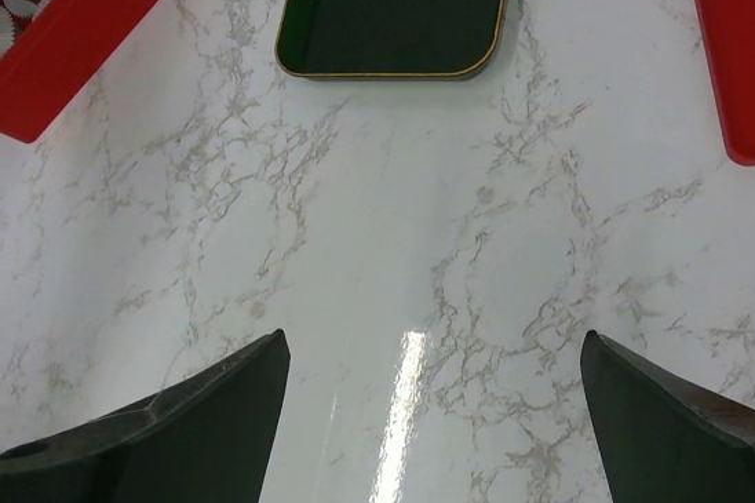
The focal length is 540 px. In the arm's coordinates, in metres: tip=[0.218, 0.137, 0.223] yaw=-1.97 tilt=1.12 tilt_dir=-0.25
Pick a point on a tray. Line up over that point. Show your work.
Tray: pixel (386, 22)
Where the gripper would land: (530, 376)
Error right in the image ~ -0.100 m
Error up in the image ~ 0.280 m
Image right, in the arm's axes = (cos(yaw), sin(yaw)) = (cos(-1.97), sin(-1.97)) = (-0.389, -0.921)
Image up, in the arm's axes = (-sin(yaw), cos(yaw)) = (0.921, -0.389)
Move = error right * image right + error up * image up = -0.100 * (-0.389, -0.921) + 0.280 * (0.921, -0.389) = (0.297, -0.017) m
Target = tip + move = (0.218, 0.137) + (0.297, -0.017) = (0.515, 0.120) m
Distance to move = sqrt(0.297**2 + (-0.017)**2) = 0.297 m
Lined up to begin with (within 0.02 m)? 0.297 >= 0.02, so no
